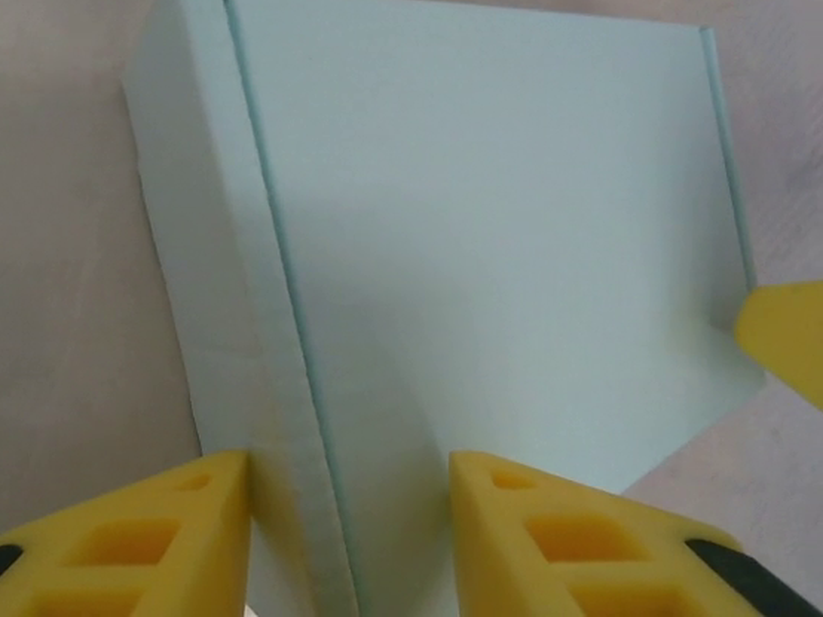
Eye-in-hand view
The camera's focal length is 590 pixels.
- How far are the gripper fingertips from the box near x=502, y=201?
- 5.7 cm
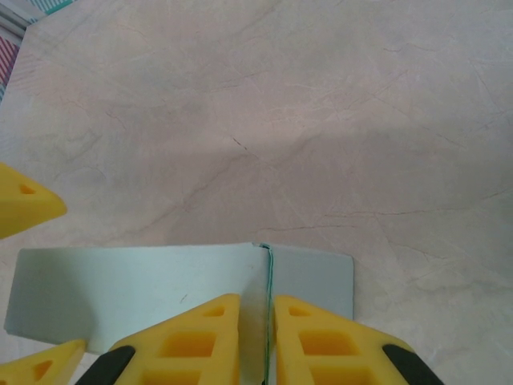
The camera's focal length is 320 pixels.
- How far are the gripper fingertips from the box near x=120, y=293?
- 5.7 cm
